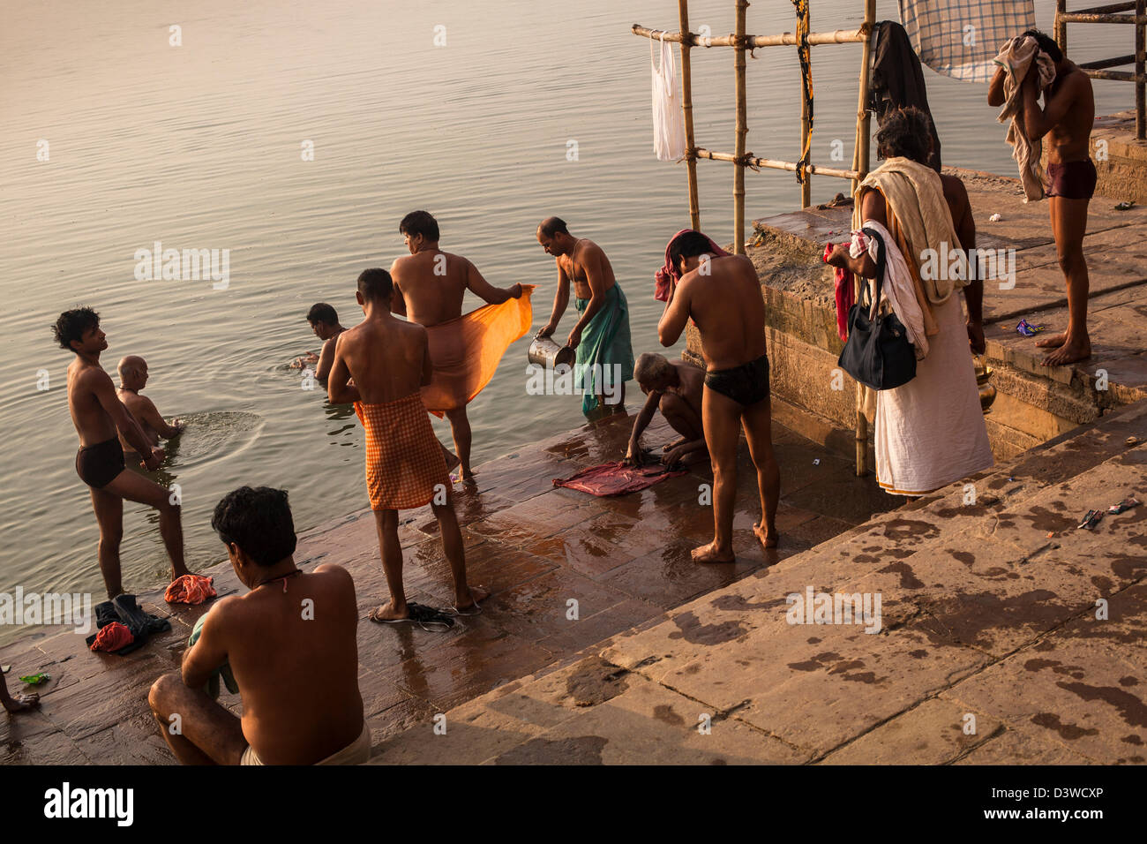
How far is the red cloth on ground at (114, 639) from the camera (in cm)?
578.9
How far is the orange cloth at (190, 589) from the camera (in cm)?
636.7
